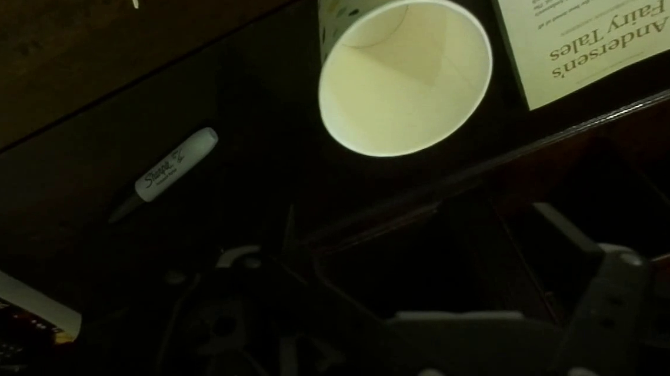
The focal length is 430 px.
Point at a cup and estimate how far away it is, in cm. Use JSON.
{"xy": [405, 43], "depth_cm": 28.3}
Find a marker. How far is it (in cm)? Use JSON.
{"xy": [195, 147], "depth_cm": 34.3}
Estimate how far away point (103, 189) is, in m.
0.382
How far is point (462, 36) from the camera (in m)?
0.223
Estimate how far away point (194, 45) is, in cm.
30.6
